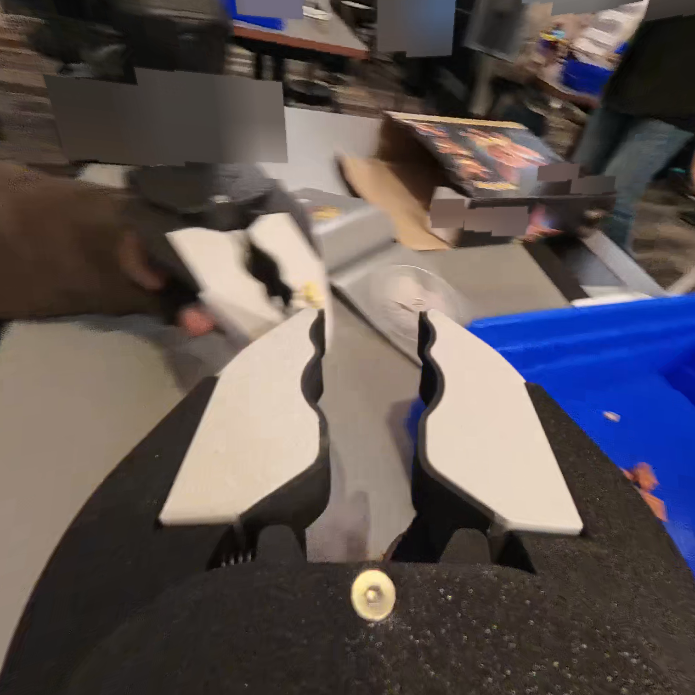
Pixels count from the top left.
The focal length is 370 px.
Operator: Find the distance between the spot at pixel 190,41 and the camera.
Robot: Looks like 163 mm.
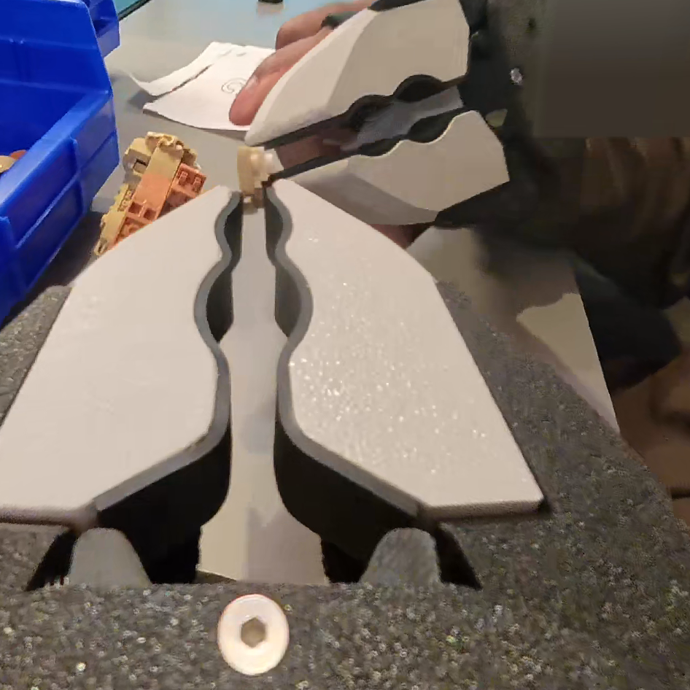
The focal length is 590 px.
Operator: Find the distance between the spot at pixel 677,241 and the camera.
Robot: Looks like 378 mm.
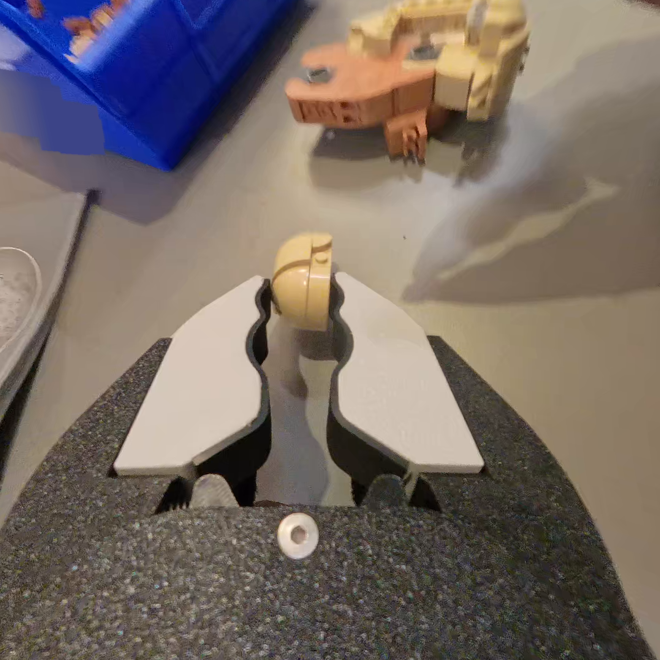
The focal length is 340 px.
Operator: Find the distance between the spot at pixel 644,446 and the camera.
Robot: Looks like 127 mm.
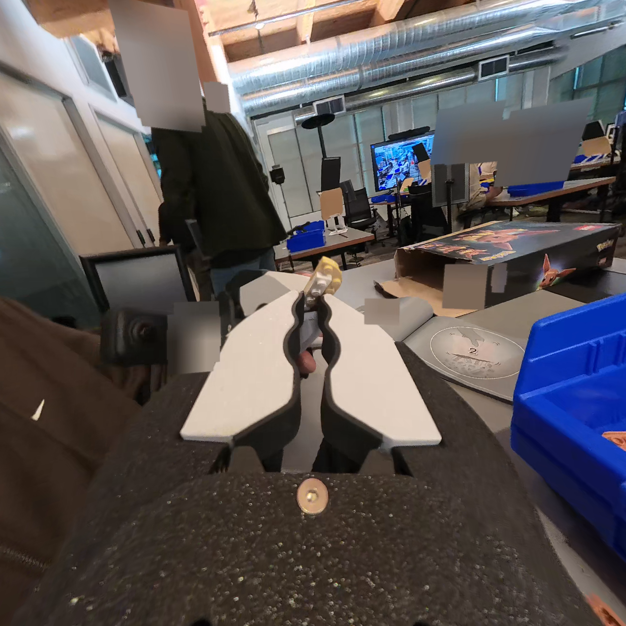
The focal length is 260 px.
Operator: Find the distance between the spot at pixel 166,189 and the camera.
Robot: Looks like 1003 mm.
